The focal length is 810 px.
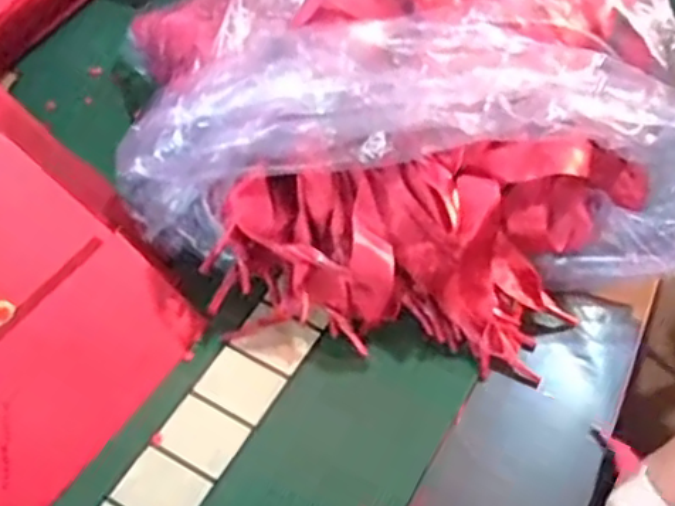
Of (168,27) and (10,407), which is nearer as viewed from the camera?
(10,407)

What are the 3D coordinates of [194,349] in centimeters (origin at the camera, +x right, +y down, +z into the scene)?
(-7.4, 5.0, 43.4)

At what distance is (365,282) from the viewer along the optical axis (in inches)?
15.89

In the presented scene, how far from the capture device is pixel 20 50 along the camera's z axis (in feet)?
1.752

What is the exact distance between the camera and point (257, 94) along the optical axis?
1.292 ft

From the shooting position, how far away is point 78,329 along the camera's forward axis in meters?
0.412

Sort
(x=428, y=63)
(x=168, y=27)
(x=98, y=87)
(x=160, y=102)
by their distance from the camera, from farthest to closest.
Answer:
1. (x=98, y=87)
2. (x=168, y=27)
3. (x=160, y=102)
4. (x=428, y=63)

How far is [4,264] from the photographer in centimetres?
40.1

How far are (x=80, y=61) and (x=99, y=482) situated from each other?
0.287 metres

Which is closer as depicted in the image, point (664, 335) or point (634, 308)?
point (634, 308)

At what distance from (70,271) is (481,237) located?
7.98 inches

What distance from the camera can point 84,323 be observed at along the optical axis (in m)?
0.413

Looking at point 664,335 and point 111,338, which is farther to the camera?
point 664,335

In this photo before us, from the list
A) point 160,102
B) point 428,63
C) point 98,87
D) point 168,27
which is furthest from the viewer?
point 98,87

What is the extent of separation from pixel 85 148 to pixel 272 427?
0.226 m

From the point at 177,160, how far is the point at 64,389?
12.2cm

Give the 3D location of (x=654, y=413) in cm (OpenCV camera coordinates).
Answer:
(20.5, 10.4, 50.8)

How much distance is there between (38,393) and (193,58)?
18.8cm

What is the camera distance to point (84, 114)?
530 mm

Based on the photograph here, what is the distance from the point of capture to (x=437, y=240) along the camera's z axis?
1.336ft

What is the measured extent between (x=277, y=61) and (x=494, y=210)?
0.128 meters

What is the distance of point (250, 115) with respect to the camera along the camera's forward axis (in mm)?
395

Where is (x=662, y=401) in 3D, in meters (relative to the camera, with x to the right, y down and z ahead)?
(0.208, 0.095, 0.503)
